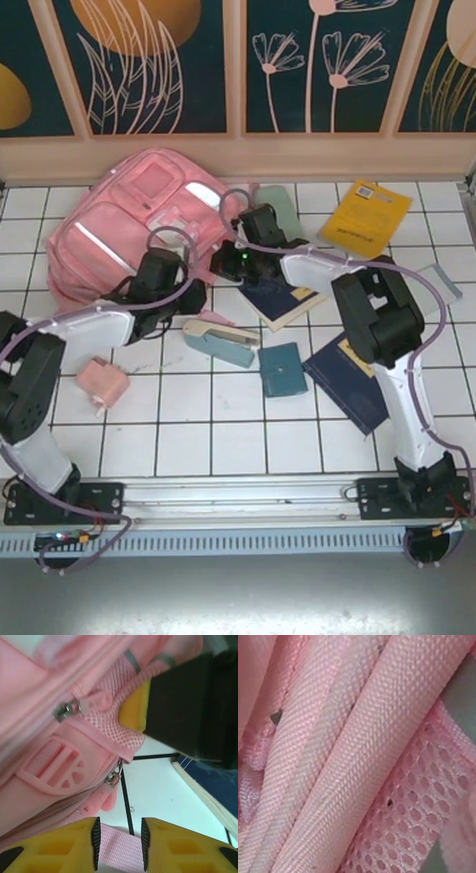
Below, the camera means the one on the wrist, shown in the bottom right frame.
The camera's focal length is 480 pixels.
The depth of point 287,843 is 0.115 m.
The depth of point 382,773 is 0.100 m.
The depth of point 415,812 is 0.100 m.
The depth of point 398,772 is 0.101 m.
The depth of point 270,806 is 0.114 m.
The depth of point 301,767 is 0.106 m.
